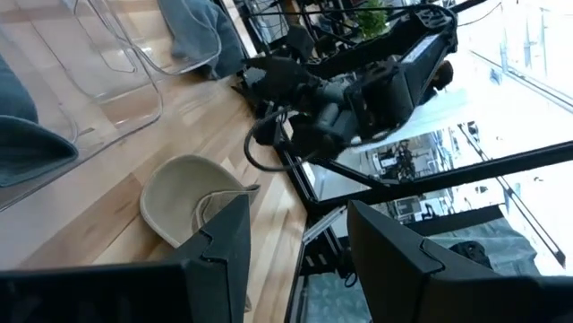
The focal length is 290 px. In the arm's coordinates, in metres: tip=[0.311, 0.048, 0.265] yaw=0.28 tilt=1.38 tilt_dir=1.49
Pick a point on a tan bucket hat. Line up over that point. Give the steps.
Tan bucket hat: at (192, 187)
Going straight down, the gripper lands: left of the image
Error right in the image: about 0.128 m
Error up in the image: about 0.216 m
Image right, in the arm's axes = (cos(yaw), sin(yaw)) = (cos(0.28), sin(0.28)) = (0.961, 0.276)
Image up, in the arm's axes = (-sin(yaw), cos(yaw)) = (-0.276, 0.961)
Move = error right * image right + error up * image up = 0.128 * (0.961, 0.276) + 0.216 * (-0.276, 0.961) = (0.063, 0.243) m
Target = tip + move = (0.311, 0.048) + (0.063, 0.243) = (0.374, 0.291) m
Distance to move = sqrt(0.063^2 + 0.243^2) = 0.251 m
Lined up to begin with (within 0.02 m)? 0.251 >= 0.02, so no
